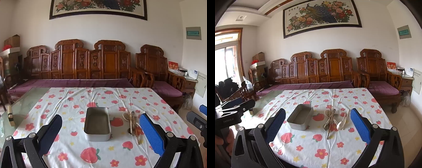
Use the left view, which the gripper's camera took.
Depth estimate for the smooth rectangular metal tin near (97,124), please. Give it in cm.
48.6 centimetres
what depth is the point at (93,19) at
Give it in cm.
136.0 centimetres
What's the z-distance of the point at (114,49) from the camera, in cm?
151.3 centimetres
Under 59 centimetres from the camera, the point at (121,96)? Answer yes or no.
no
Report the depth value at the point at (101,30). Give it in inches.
56.5 inches
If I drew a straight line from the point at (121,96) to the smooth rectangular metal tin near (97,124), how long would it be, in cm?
38.6 centimetres
